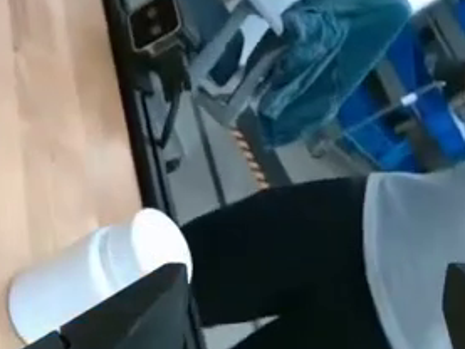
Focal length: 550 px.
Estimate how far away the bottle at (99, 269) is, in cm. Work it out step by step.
True size: about 8.0 cm
Endpoints: (9, 311), (179, 232)
Size in pixels = sqrt((179 - 9)^2 + (311 - 232)^2) = 187 px
Distance from the camera = focal length * true size / size in pixels = 550 * 8.0 / 187 = 23.5 cm
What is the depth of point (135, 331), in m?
0.075
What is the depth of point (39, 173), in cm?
29.2
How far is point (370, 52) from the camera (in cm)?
151.3
